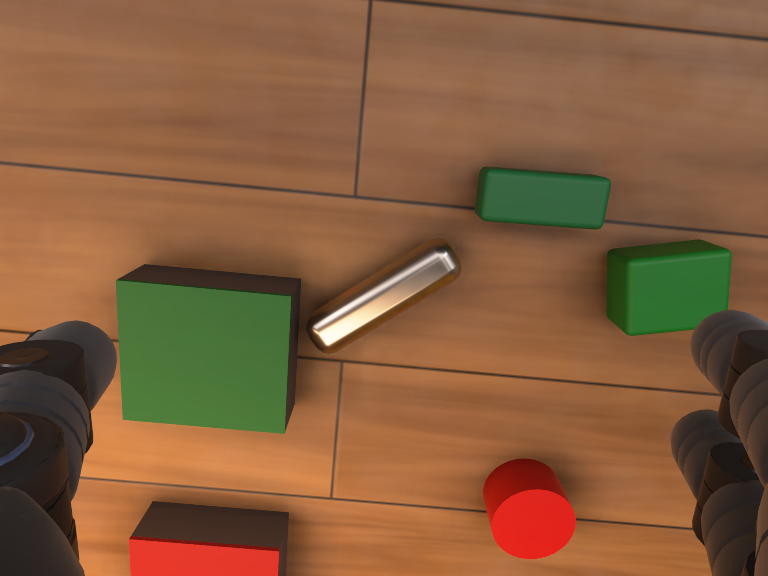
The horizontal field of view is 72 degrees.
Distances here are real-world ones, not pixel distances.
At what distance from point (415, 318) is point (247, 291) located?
11.0 cm

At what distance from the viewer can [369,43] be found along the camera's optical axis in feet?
0.991

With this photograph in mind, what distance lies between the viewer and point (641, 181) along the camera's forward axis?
0.323 m

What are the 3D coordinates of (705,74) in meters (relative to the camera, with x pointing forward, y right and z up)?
(0.306, 0.185, 0.123)

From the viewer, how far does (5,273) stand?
0.342 m

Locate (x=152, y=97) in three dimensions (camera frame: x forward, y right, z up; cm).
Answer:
(31.1, -13.5, 11.1)

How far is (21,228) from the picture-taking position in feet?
1.095

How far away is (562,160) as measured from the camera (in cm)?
32.0

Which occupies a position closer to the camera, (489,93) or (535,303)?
(489,93)

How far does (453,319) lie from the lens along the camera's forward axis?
349mm

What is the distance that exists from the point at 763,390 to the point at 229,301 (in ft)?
0.855

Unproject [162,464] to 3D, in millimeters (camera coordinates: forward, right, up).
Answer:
(382, -159, -127)

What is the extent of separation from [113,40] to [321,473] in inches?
12.04

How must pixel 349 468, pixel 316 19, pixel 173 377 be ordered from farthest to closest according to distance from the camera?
pixel 349 468 → pixel 173 377 → pixel 316 19

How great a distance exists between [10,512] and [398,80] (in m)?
0.285

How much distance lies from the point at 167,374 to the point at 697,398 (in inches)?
13.72

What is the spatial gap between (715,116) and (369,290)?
0.227 m

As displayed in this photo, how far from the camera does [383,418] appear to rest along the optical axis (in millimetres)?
371

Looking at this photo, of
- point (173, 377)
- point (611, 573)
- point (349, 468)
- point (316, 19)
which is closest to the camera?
point (316, 19)

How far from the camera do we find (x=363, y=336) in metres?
0.353

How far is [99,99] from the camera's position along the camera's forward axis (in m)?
0.311

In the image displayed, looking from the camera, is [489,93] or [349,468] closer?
[489,93]

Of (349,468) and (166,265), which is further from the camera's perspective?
(349,468)
